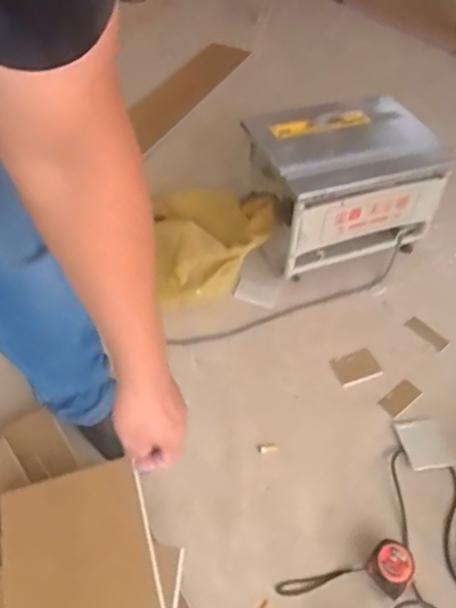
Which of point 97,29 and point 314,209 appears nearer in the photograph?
point 97,29

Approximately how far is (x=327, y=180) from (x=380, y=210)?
18.0 centimetres

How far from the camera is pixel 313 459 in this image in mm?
971

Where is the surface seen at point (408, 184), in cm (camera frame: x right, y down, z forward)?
(39.6, -26.3, 112.8)

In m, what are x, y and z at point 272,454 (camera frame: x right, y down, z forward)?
(0.083, 0.264, 0.981)

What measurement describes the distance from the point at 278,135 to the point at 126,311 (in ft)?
2.753

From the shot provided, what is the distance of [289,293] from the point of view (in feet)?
4.042

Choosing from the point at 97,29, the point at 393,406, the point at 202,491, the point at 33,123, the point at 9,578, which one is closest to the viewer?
the point at 97,29

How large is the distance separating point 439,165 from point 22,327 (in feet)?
2.901

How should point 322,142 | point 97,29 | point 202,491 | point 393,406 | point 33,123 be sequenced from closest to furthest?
1. point 97,29
2. point 33,123
3. point 202,491
4. point 393,406
5. point 322,142

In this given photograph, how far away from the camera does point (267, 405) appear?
1041 millimetres

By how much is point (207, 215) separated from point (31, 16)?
0.944 meters

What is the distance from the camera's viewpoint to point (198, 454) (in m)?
0.981

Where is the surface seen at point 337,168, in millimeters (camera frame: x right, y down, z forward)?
(233, -288, 1094)

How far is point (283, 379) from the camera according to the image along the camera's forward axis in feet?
3.558

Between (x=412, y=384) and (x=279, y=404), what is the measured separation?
277 millimetres

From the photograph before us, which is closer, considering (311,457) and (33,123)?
(33,123)

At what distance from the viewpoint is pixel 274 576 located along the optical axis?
2.819 ft

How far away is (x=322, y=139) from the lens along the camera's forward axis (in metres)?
1.163

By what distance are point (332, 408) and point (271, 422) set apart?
0.421ft

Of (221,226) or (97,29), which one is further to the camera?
(221,226)

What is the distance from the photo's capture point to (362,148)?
3.770ft

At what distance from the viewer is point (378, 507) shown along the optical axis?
91.0cm
